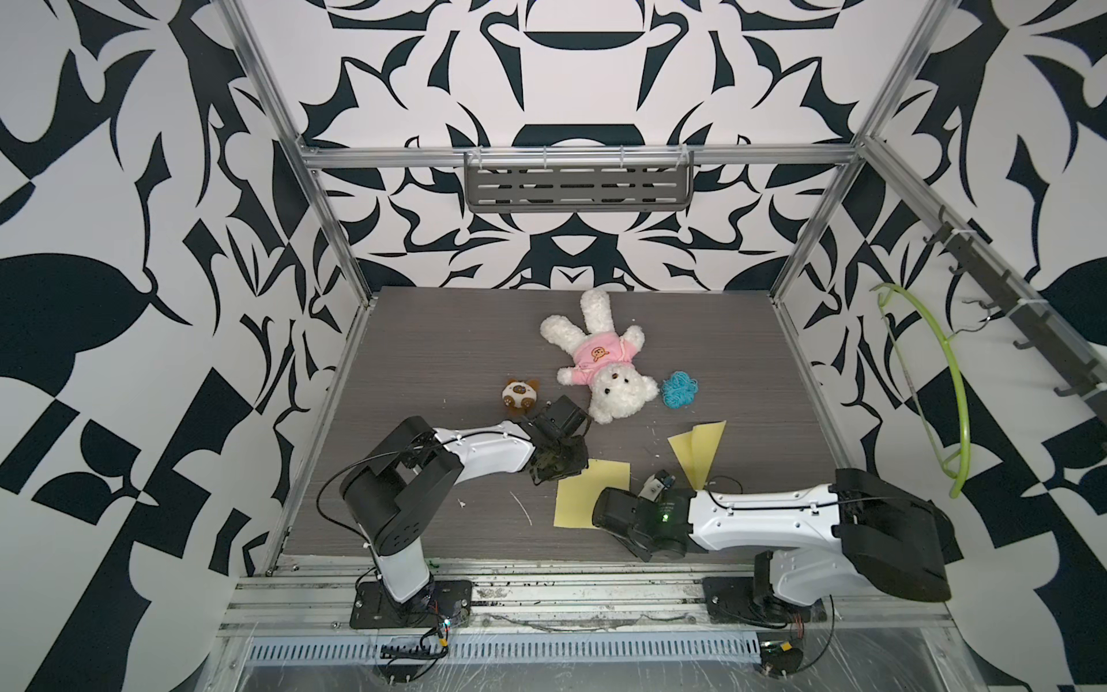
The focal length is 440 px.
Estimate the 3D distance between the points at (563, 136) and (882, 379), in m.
0.83
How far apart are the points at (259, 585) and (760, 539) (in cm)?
83.7
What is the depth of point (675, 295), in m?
1.24
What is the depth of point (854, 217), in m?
0.99
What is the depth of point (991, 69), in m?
0.68
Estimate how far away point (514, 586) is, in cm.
78.2
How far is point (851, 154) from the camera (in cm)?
93.6
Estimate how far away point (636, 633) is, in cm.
72.8
